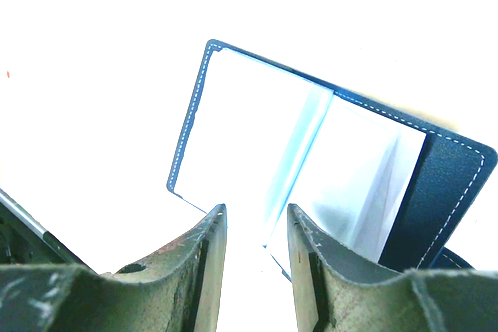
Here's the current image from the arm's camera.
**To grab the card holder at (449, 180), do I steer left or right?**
right

